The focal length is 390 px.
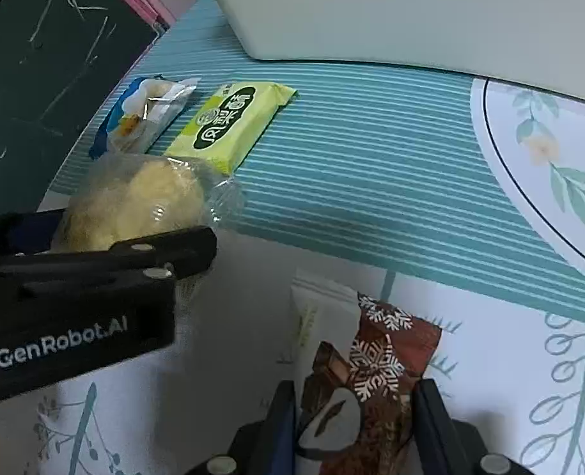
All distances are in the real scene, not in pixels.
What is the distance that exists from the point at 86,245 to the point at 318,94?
137 millimetres

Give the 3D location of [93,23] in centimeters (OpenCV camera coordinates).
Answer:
(-32.6, -34.2, 49.3)

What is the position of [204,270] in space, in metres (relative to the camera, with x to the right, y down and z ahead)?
(-0.036, 0.013, 0.159)

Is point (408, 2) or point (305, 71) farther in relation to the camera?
point (305, 71)

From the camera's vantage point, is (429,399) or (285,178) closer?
(429,399)

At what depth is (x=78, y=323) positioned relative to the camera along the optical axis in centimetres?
7.9

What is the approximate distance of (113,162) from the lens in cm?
17.6

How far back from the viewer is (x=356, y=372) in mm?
104

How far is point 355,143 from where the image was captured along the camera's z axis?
0.18 meters

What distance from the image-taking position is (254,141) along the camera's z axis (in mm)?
192

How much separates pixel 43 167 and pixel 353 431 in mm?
556

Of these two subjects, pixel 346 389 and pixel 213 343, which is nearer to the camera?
pixel 346 389

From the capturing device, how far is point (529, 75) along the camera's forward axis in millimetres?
160

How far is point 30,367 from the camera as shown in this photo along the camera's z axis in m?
0.07

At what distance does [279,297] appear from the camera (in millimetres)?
150

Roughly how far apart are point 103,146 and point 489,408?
23.6cm

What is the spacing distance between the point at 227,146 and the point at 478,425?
15.4cm

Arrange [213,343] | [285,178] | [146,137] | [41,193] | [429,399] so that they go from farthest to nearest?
[41,193], [146,137], [285,178], [213,343], [429,399]

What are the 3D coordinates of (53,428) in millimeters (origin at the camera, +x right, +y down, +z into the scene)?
(-126, 88, 154)

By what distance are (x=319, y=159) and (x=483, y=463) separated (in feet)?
0.47

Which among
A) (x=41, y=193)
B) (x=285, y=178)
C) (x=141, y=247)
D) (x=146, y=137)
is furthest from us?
(x=41, y=193)

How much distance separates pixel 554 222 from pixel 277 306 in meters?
0.12

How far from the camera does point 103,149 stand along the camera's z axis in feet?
0.70
